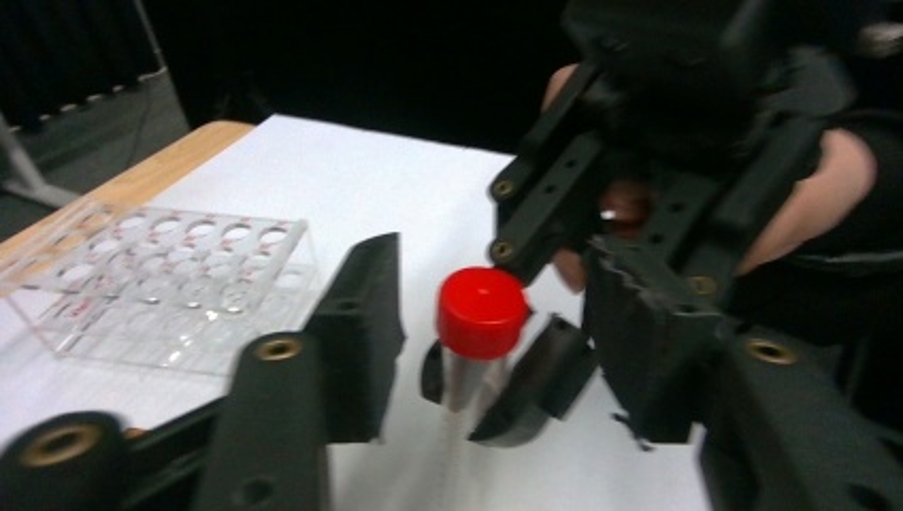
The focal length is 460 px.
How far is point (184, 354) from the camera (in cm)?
29.5
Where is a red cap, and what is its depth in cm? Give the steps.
Pixel: (480, 320)
Opposite edges: (482, 269), (482, 358)
Size in the image = 358 - 269 = 89 px
True size ≈ 2.1 cm
Depth = focal length * true size / size in the image = 460 * 2.1 / 89 = 10.9 cm
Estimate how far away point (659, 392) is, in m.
0.078
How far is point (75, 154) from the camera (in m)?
1.677
